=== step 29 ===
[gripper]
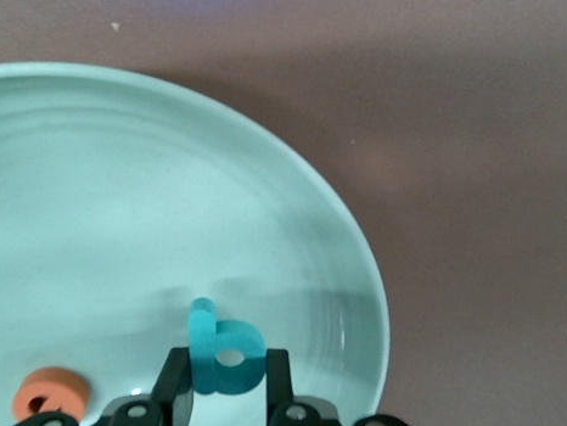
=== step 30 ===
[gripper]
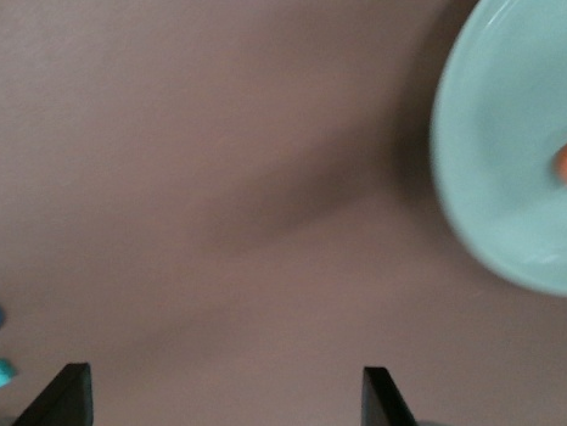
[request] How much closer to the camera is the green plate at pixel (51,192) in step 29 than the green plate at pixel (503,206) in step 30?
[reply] 11.4 centimetres.
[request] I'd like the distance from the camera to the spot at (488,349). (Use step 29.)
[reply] 20.0 centimetres.
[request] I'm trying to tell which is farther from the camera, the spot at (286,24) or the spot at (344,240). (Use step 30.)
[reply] The spot at (344,240).
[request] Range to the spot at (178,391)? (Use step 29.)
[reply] 13.4 centimetres.
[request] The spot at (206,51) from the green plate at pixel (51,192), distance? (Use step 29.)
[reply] 6.6 centimetres.
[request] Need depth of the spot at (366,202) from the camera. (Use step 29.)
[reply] 16.8 centimetres.
